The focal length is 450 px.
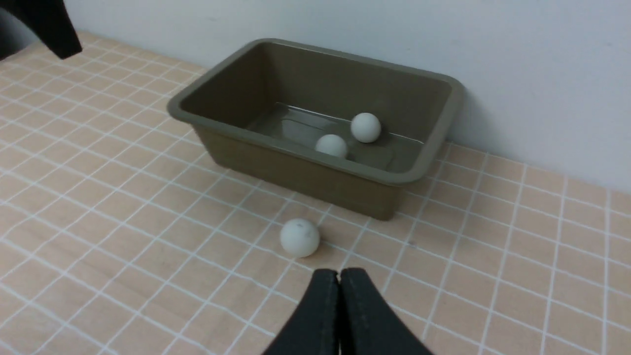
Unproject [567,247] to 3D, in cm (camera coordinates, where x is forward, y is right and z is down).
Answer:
(47.6, 25.6, 6.6)

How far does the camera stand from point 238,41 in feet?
2.30

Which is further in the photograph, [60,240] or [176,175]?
[176,175]

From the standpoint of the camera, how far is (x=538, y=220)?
506mm

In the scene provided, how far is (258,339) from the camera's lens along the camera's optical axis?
0.39m

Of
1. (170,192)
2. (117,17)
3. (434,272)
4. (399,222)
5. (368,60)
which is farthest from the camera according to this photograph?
(117,17)

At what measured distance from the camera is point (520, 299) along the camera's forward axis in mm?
428

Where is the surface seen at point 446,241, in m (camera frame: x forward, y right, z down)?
(0.481, 0.130, 0.060)

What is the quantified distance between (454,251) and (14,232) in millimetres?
469

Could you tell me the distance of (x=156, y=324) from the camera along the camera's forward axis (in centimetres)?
40.3

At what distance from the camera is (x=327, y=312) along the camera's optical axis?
90mm

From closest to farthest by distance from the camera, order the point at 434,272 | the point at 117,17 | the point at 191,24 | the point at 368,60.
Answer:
the point at 434,272 → the point at 368,60 → the point at 191,24 → the point at 117,17

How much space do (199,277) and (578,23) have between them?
0.46 metres

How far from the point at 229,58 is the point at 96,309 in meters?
0.35

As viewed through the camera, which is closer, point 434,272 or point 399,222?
point 434,272

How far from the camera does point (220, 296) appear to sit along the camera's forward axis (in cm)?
42.6

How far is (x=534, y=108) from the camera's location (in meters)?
0.53

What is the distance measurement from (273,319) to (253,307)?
0.077 ft

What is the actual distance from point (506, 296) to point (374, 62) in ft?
1.07

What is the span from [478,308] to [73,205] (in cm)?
45.1

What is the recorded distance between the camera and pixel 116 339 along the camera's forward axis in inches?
15.40

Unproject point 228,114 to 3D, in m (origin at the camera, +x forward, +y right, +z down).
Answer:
(0.595, -0.128, -0.095)

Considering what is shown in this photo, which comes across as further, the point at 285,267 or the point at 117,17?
the point at 117,17
